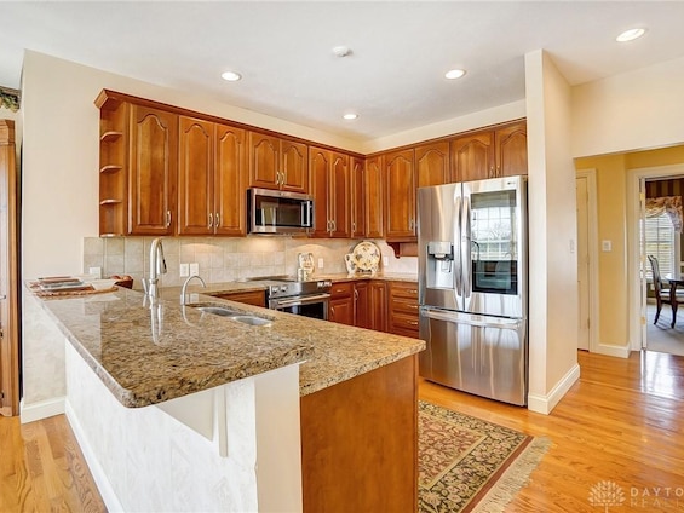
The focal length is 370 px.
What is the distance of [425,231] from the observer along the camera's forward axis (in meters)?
3.33

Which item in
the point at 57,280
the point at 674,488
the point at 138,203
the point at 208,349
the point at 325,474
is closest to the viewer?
the point at 208,349

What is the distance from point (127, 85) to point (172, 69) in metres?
0.45

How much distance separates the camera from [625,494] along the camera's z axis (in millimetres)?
1818

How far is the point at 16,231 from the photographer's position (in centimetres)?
265

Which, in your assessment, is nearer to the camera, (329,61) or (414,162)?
(329,61)

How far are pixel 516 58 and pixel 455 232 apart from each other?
137 cm

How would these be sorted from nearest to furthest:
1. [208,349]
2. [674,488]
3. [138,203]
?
1. [208,349]
2. [674,488]
3. [138,203]

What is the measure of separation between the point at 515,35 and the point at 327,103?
1714 millimetres

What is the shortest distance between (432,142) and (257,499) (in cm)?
375

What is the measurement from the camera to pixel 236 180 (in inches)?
131

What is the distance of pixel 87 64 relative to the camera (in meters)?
2.77

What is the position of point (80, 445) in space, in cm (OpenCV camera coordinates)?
(-162, 117, 224)

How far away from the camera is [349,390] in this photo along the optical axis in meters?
1.07

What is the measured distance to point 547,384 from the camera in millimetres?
2720

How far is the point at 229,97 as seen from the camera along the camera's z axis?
3430 mm

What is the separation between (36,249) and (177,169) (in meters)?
1.13

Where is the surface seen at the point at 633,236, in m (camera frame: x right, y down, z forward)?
(3.22, -0.22, 4.12)

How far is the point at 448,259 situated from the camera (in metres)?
3.16

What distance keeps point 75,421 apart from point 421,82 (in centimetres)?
363

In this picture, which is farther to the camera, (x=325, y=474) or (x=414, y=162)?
(x=414, y=162)

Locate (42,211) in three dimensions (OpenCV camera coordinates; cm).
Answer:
(-216, -33, 262)

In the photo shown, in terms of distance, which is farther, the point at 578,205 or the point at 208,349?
the point at 578,205
